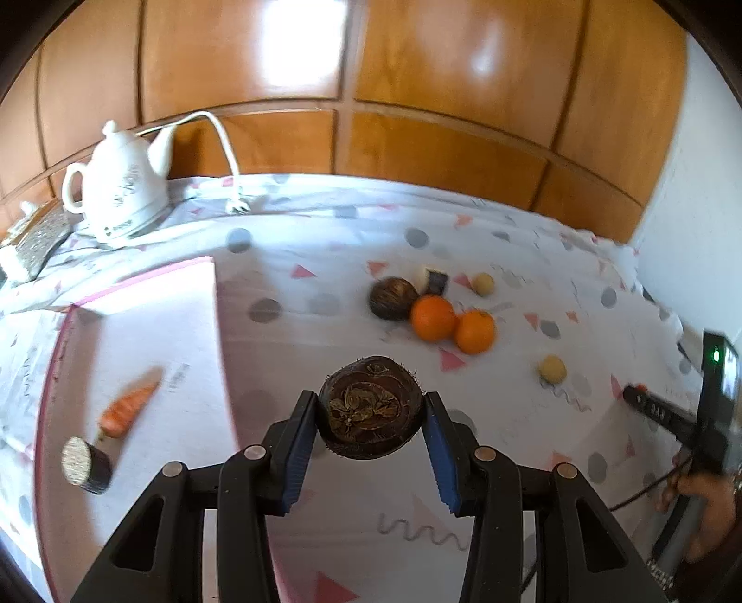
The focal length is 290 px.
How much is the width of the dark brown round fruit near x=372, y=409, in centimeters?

4.2 centimeters

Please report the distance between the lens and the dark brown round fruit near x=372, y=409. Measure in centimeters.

10.0 centimeters

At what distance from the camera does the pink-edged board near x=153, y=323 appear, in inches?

8.1 inches

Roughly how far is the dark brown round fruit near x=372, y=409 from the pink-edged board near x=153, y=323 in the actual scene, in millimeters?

226 millimeters

